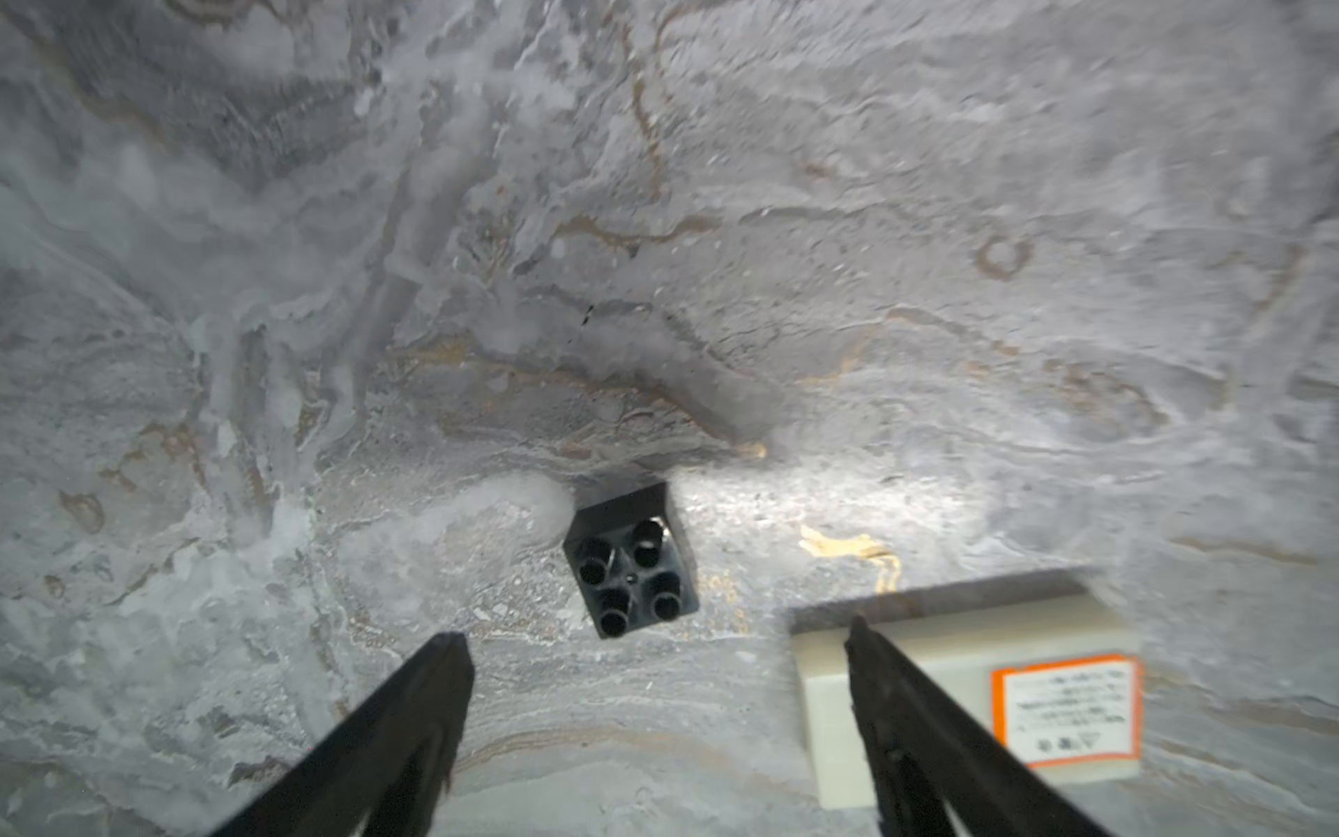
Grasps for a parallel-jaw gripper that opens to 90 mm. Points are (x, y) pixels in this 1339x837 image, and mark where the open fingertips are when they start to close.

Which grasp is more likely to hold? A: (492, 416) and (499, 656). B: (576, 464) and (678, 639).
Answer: B

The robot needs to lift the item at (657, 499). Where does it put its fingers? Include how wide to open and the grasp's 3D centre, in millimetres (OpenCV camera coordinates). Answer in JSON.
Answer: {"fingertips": [[558, 580], [716, 524]], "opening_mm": 54, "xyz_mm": [-8, 46, 149]}

